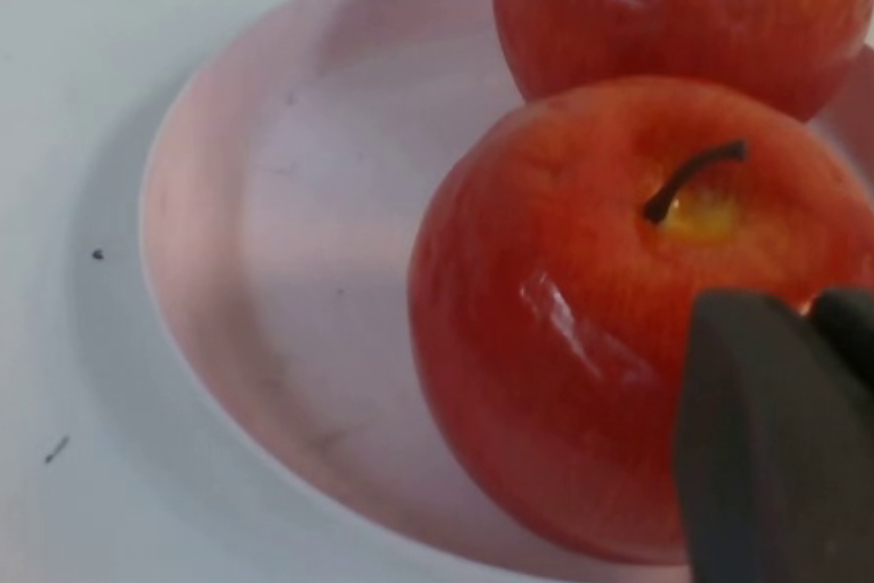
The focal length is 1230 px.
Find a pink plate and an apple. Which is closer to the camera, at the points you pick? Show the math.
Pink plate: at (302, 153), depth ≈ 29.7 cm
Apple: at (618, 196), depth ≈ 19.2 cm
Comparison: 19.2 < 29.7
Closer: apple
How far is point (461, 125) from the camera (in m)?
0.307
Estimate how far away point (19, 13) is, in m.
0.339
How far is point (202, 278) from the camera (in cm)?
26.5
